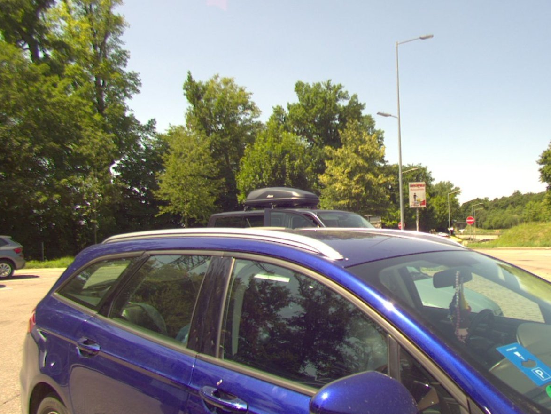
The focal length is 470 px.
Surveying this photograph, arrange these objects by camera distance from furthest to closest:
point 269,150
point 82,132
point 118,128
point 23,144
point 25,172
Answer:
1. point 118,128
2. point 269,150
3. point 82,132
4. point 25,172
5. point 23,144

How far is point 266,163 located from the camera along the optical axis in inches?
1382

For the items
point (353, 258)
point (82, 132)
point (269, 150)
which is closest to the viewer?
point (353, 258)

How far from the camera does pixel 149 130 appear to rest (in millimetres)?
45032

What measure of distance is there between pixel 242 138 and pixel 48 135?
987 inches

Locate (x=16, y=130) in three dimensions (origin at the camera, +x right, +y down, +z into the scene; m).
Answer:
(-13.58, -3.92, 26.85)

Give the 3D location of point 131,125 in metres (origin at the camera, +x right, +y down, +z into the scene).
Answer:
(-11.27, -6.23, 39.35)

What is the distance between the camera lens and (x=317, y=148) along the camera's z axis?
7523cm

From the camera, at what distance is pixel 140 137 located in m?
44.8

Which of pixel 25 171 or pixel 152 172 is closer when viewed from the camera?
pixel 25 171

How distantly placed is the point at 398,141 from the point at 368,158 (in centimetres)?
282

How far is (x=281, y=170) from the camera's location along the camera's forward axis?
125 feet

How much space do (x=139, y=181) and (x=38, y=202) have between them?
527 inches

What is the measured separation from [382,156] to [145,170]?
23725 millimetres

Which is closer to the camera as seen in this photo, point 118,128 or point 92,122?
point 92,122

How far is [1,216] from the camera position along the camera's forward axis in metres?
28.4

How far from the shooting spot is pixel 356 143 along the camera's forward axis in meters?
24.6

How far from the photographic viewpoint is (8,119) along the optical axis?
27.4 m

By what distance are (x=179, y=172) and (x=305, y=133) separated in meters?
43.4

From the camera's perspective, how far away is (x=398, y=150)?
26.6 m

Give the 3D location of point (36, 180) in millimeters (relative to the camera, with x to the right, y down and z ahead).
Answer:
(-12668, -1312, 26951)

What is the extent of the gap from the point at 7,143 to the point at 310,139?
4975cm

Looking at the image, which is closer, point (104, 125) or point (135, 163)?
point (104, 125)
